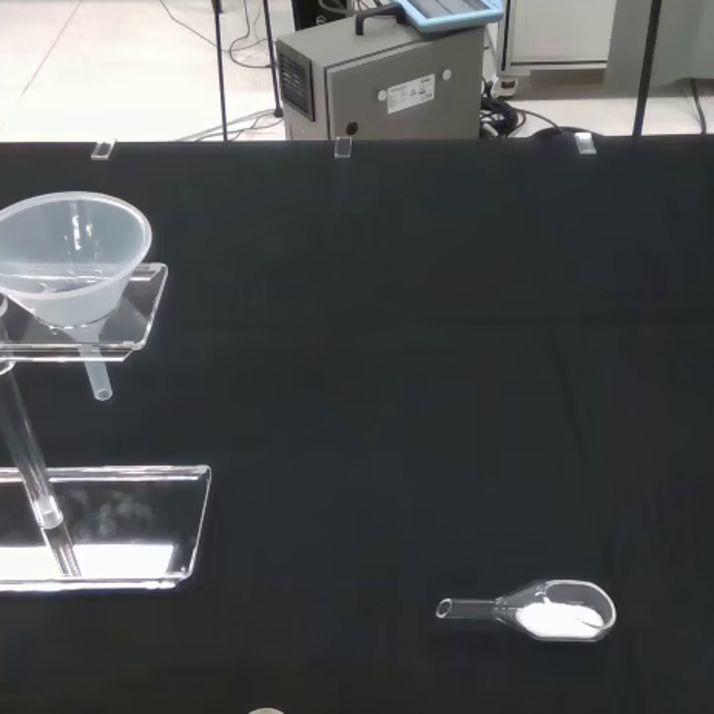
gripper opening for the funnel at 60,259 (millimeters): 80
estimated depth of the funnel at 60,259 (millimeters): 518
